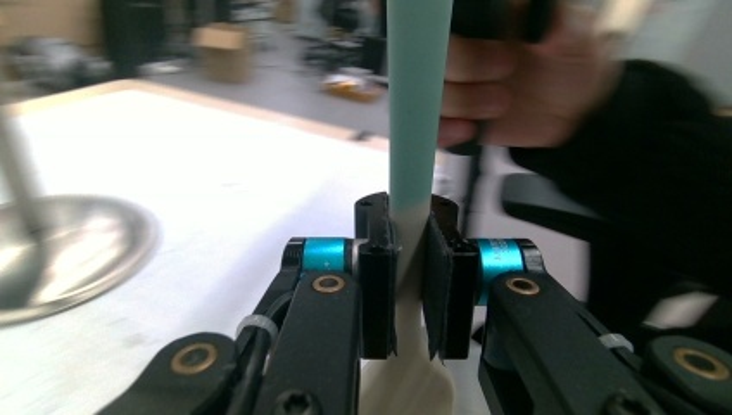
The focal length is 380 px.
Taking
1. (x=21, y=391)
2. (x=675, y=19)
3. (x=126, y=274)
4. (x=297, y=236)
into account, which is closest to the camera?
(x=21, y=391)

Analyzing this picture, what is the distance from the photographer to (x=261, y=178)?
0.414 meters

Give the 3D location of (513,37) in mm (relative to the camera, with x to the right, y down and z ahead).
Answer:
(60, -69, 152)

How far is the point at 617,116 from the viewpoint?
0.685ft

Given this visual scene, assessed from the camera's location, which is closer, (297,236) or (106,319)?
(106,319)

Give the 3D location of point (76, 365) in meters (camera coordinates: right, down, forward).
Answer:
(-0.161, 0.088, 0.207)

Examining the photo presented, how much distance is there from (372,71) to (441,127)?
3.288 meters

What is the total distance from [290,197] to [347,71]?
115.77 inches

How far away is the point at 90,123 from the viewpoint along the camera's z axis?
18.22 inches

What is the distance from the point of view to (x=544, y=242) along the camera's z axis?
401 millimetres

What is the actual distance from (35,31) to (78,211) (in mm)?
2825

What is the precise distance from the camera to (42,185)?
0.339m

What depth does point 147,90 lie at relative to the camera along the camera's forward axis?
59.4 centimetres

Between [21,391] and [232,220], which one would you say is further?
[232,220]

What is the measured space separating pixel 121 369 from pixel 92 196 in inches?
7.44

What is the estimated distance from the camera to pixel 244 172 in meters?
0.421

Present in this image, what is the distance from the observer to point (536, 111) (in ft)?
0.624

